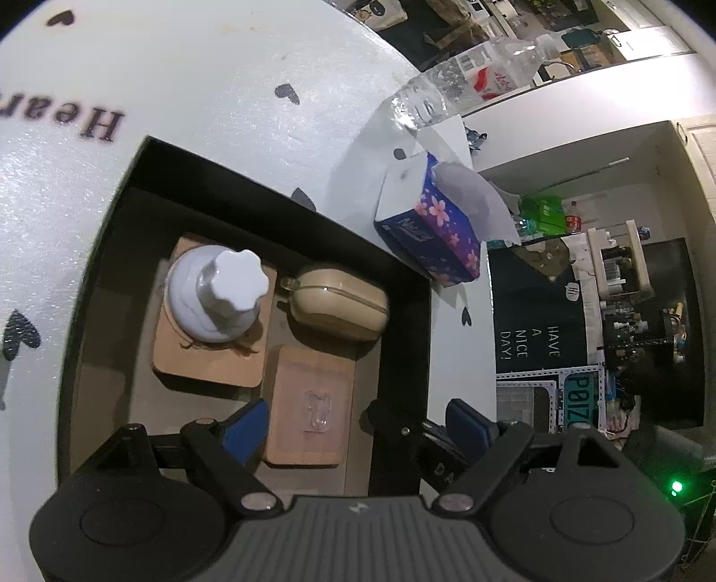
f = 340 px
Question: For a 0.7 inches opening, is the beige case at <334, 301> narrow enough?
Answer: No.

Question: Distance of the tissue pack at <414, 213> from the lens? No need to be exact. Spell it out.
Answer: Ten inches.

